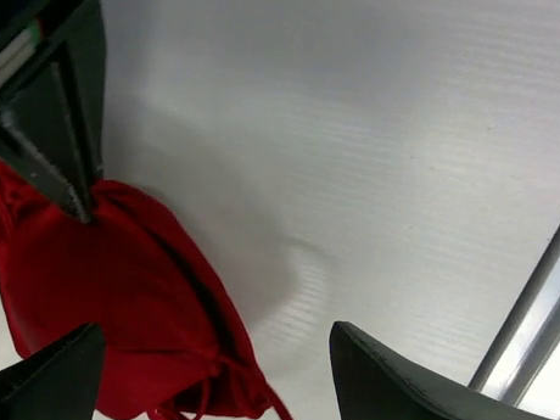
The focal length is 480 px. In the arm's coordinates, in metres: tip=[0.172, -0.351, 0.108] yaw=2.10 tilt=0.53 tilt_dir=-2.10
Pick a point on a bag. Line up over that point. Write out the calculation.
Bag: pixel (128, 273)
Spot straight below the gripper: (270, 238)
Offset right in the picture ~ -0.049 m
Offset up in the picture ~ 0.000 m
Picture right, in the arm's axes = (cos(yaw), sin(yaw)) = (cos(2.10), sin(2.10)) = (-0.505, 0.863)
Picture up, in the arm's axes = (-sin(yaw), cos(yaw)) = (-0.863, -0.505)
Move = offset right * picture right + offset up * picture up = -0.049 * (-0.505, 0.863) + 0.000 * (-0.863, -0.505) = (0.025, -0.042) m
Target = tip + move = (0.172, -0.351) + (0.025, -0.042) = (0.197, -0.393) m
Length of the move = sqrt(0.025**2 + (-0.042)**2) = 0.049 m
Lined up before the move (within 0.02 m)? 0.049 >= 0.02, so no
